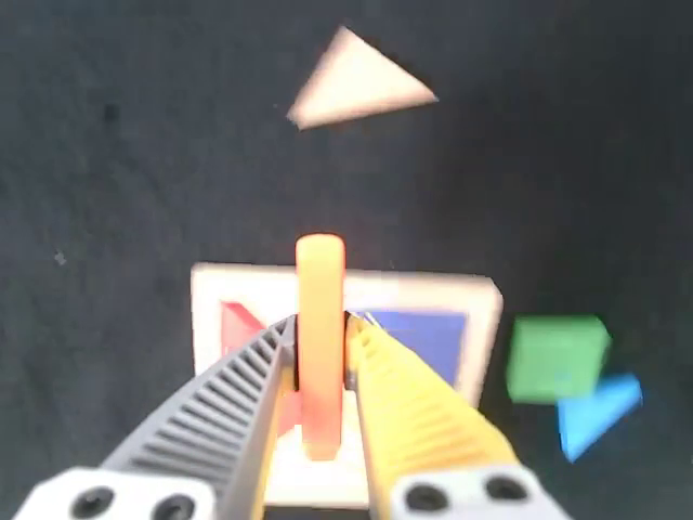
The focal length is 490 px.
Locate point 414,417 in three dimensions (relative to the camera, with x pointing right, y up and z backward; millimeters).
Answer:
(15, -30, -90)

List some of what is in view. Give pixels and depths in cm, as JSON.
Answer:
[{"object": "cream triangle", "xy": [357, 82], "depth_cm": 17.1}]

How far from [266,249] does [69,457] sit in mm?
149

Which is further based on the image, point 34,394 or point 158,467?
point 34,394

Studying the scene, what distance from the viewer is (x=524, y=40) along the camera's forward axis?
167 mm

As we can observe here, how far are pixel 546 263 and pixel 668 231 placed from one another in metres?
0.048

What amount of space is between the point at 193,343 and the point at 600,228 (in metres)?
0.174

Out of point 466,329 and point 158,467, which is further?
point 466,329

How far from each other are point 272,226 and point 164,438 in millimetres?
117

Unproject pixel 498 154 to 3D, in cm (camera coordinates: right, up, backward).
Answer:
(6.1, 3.7, -18.2)

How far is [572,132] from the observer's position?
7.04 inches

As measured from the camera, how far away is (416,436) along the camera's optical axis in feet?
0.283

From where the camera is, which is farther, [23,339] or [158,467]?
[23,339]

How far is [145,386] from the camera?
0.735 ft

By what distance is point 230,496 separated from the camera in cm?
7.4

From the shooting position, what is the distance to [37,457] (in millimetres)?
240

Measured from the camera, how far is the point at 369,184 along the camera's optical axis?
18.7 centimetres

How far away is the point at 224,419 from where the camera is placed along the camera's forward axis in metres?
0.090
